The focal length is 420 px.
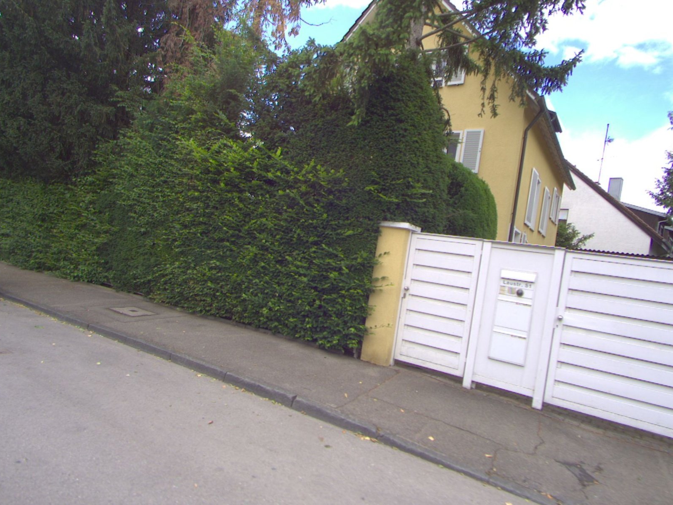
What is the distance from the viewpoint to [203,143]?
321 inches

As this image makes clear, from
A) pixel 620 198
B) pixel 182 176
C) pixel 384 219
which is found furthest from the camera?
pixel 620 198

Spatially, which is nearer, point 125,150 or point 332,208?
point 332,208

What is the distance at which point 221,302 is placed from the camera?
24.8ft

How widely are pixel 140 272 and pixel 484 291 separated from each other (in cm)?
688

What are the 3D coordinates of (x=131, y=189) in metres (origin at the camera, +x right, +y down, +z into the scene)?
(-4.45, -1.31, 9.07)

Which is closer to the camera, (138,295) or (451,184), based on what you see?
(451,184)

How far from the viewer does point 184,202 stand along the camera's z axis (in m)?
8.13

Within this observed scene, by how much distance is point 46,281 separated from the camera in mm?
9851

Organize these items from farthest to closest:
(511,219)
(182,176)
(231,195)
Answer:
(511,219) → (182,176) → (231,195)

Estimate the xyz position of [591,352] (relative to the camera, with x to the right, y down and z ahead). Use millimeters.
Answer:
(2997, 1128, 4830)

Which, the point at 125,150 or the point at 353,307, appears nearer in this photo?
the point at 353,307

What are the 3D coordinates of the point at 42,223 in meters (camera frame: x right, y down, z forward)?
(-7.77, -0.74, 11.06)

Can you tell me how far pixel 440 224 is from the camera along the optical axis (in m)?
7.03

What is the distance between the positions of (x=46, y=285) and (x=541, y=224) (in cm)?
1641

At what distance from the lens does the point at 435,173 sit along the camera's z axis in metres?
6.59

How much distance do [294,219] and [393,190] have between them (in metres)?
1.69

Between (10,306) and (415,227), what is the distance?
7.18 metres

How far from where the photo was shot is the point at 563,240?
2474 centimetres

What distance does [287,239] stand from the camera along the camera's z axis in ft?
22.1

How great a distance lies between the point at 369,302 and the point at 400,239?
1.00 m

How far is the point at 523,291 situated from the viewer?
17.0 ft

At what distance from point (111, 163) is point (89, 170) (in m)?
0.50
